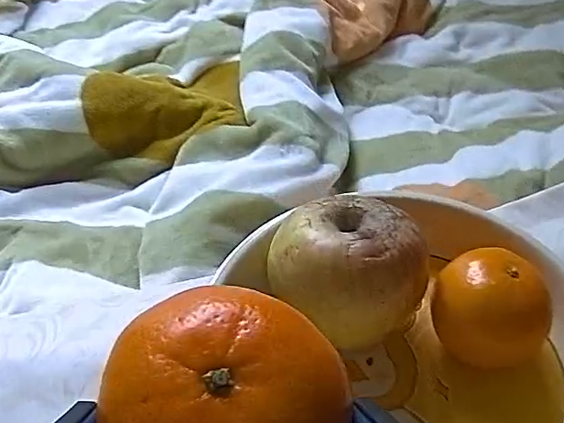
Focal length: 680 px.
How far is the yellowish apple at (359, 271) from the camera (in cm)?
29.6
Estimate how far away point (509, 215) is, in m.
0.40
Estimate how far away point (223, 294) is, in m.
0.14
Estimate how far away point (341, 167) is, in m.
0.63
